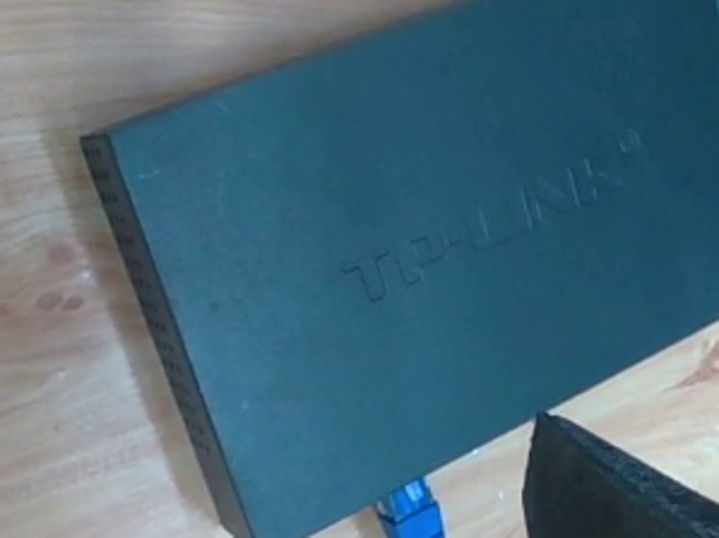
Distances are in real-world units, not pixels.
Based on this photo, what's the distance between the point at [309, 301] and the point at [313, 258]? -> 9 mm
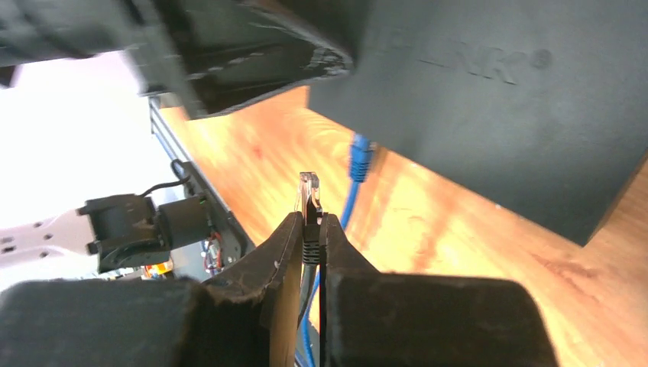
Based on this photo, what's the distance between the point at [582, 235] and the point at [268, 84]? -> 147 mm
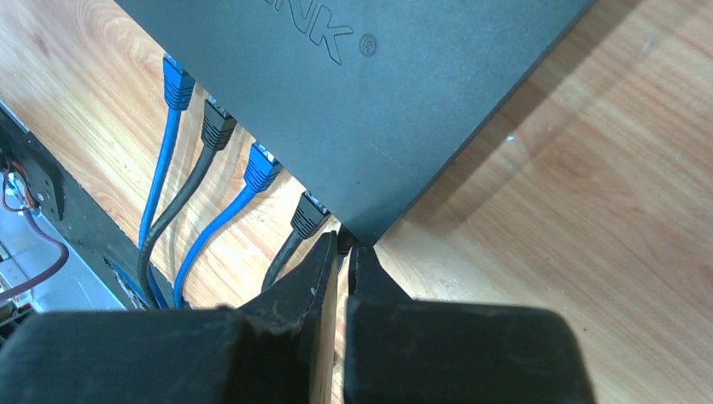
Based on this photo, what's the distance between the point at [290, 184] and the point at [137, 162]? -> 140 mm
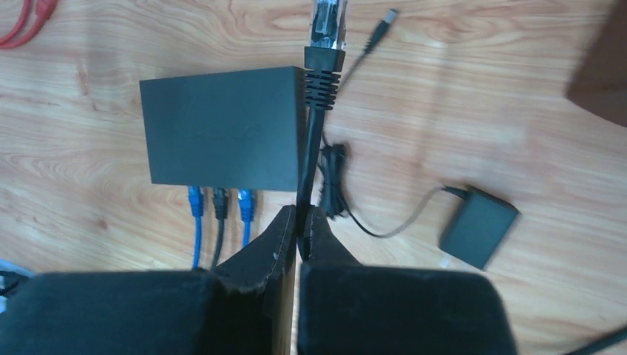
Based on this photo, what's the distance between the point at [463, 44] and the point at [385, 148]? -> 91 mm
